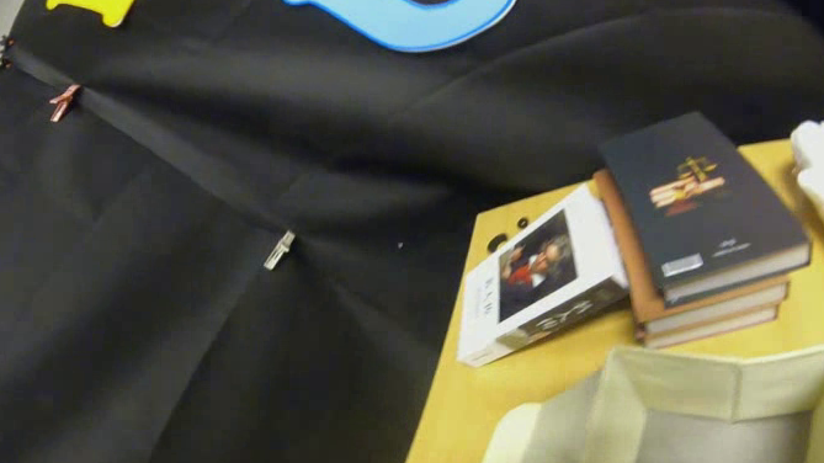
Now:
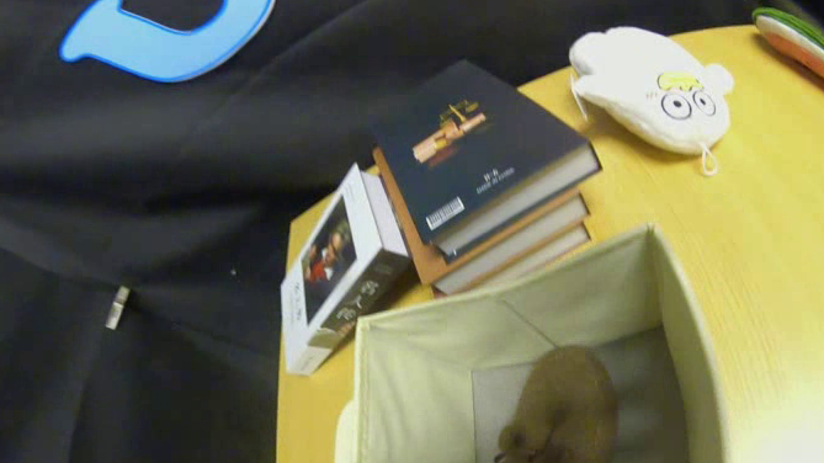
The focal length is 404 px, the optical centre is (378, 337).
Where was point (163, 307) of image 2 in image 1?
[324, 260]
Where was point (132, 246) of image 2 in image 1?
[311, 196]
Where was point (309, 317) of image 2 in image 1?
[503, 315]
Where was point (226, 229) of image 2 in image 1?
[410, 202]
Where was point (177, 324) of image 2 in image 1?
[333, 280]
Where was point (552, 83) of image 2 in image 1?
[762, 156]
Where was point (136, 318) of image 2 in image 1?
[294, 264]
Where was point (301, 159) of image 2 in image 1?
[503, 157]
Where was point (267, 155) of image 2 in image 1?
[480, 144]
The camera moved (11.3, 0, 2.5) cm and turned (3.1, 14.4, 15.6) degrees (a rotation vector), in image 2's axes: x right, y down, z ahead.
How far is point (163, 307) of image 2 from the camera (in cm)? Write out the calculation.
In image 1: (324, 260)
Lens distortion: too large to triangulate
Estimated depth ≈ 91.3 cm
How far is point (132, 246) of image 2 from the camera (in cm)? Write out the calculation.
In image 1: (311, 196)
Lens distortion: too large to triangulate
Estimated depth ≈ 76.6 cm
